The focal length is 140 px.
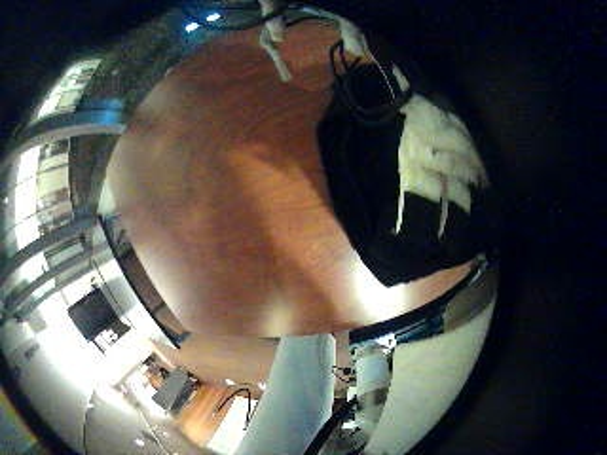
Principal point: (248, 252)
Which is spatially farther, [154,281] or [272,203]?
[154,281]

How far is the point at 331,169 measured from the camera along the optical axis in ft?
0.425

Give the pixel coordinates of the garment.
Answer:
(380, 190)

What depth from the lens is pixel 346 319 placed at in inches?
7.63

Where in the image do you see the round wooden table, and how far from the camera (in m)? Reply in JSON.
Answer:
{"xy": [238, 190], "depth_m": 0.183}

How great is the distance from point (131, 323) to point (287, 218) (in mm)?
1500

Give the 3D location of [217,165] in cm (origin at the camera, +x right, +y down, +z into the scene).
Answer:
(-4.2, -12.2, 17.9)

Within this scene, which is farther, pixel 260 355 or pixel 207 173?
pixel 260 355

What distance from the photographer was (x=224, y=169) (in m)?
0.178

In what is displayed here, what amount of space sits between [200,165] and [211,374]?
4.538 metres

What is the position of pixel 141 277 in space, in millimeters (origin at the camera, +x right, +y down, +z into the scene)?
(-1890, 459, 2166)

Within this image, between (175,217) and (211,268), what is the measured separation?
0.117 metres

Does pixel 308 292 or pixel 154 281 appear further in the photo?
pixel 154 281

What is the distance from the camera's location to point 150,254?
1.074ft

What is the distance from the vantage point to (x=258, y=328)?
0.909 ft

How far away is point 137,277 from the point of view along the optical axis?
7.412 feet

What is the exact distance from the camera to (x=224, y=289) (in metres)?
0.266

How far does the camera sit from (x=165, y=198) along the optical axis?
23.6cm

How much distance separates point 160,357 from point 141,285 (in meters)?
5.077
